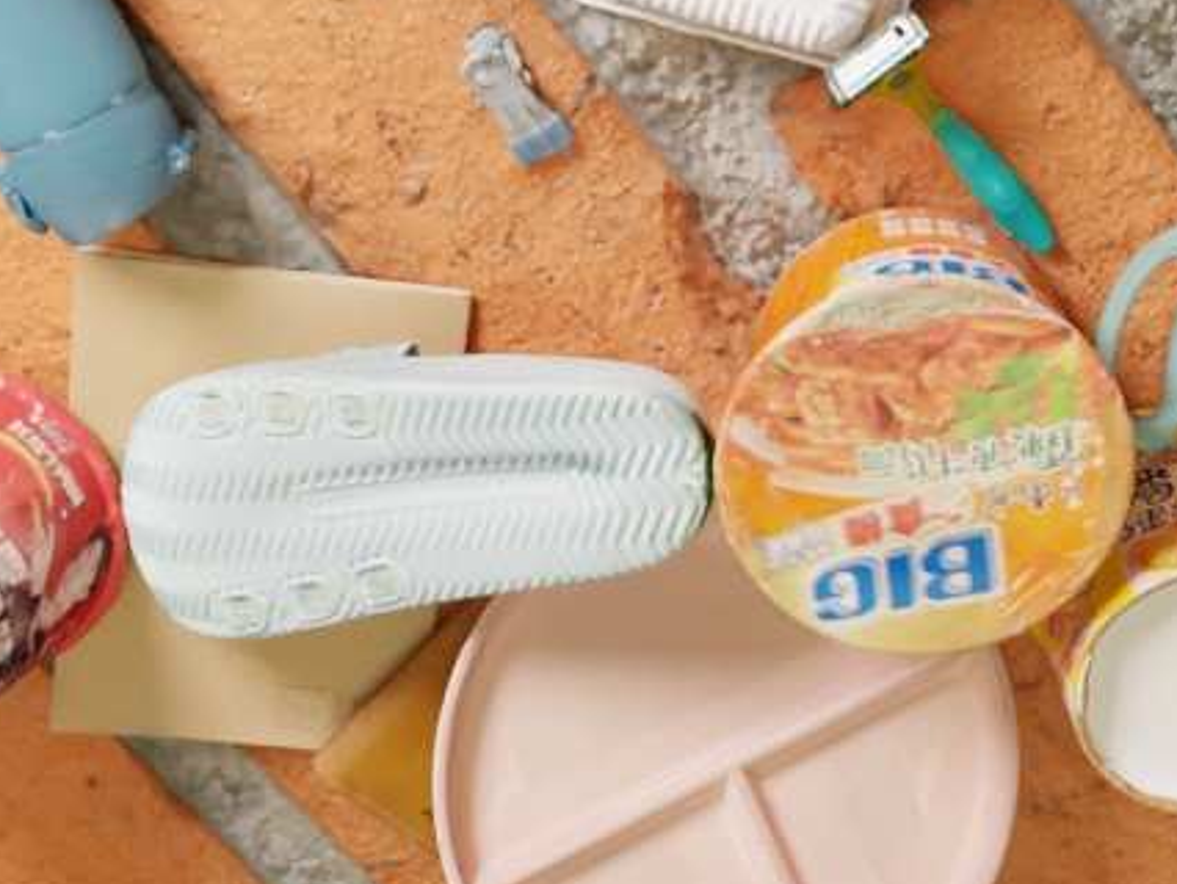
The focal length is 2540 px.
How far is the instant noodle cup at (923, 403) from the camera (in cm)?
94.8
